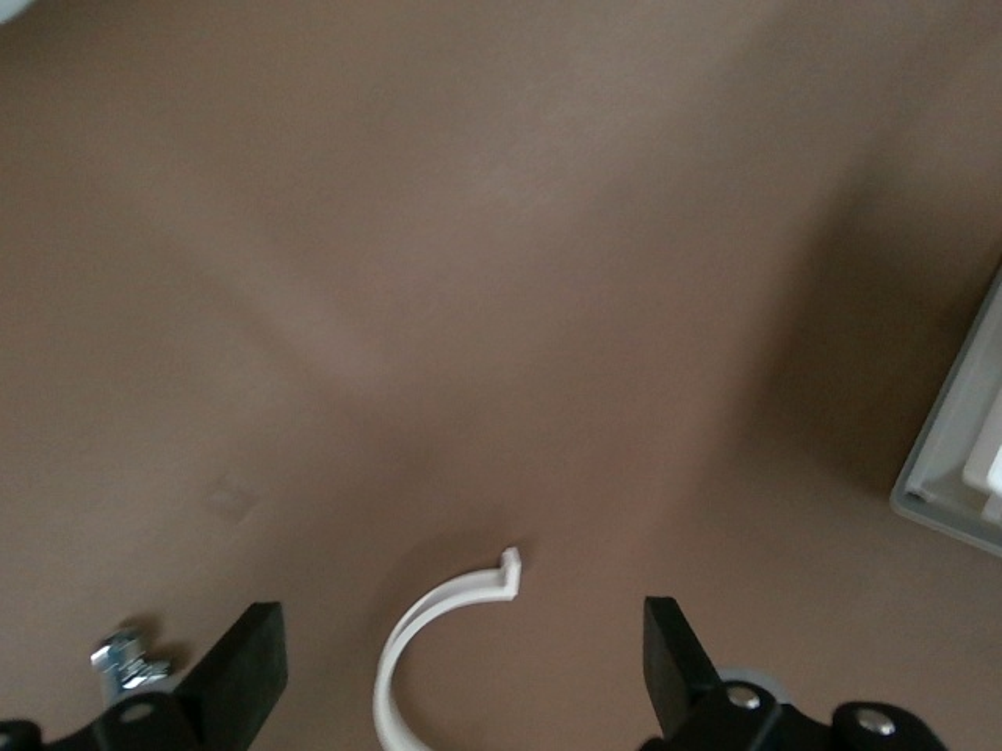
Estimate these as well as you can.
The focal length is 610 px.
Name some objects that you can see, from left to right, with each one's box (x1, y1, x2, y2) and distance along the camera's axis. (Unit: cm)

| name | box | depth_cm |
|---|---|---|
| shiny metal part | [91, 629, 171, 706] | 38.9 |
| white curved plastic hook | [373, 548, 521, 751] | 42.0 |
| gray plastic tray | [891, 274, 1002, 555] | 45.0 |

